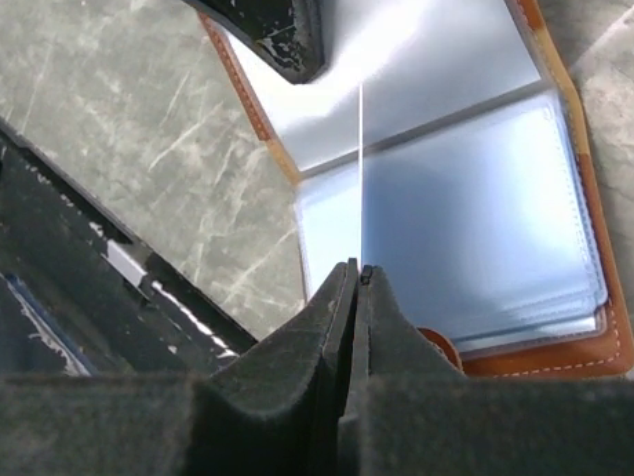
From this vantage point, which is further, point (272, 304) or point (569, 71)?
point (272, 304)

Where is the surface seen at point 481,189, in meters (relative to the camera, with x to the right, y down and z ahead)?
(0.047, -0.014, 0.165)

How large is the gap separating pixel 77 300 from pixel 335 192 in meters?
0.174

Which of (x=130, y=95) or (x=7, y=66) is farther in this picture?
(x=7, y=66)

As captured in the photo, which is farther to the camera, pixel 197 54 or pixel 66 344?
pixel 66 344

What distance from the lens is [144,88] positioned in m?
0.278

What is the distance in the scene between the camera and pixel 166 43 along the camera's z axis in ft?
0.881

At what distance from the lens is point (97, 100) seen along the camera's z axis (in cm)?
29.9

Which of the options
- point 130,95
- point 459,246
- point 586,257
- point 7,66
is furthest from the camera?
point 7,66

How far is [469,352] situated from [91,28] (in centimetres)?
24.6

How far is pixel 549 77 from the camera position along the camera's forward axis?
0.510 ft

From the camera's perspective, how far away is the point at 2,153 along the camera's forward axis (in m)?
0.349

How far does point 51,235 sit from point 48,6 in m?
0.120

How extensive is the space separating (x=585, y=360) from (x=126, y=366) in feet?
0.700

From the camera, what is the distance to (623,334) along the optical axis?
0.460 feet

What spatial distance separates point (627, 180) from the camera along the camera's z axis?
15.7 cm

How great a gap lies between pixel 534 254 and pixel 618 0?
76 mm

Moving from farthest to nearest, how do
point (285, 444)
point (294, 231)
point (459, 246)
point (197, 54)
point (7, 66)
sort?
1. point (7, 66)
2. point (197, 54)
3. point (294, 231)
4. point (459, 246)
5. point (285, 444)

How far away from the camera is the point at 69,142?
0.314 m

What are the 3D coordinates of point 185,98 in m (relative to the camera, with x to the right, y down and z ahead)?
(-0.056, -0.060, 0.262)

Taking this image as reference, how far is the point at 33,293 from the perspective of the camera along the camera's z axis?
0.332 meters

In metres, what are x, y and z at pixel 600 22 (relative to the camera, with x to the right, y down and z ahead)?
(0.081, -0.061, 0.159)

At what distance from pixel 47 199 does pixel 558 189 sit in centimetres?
26.7
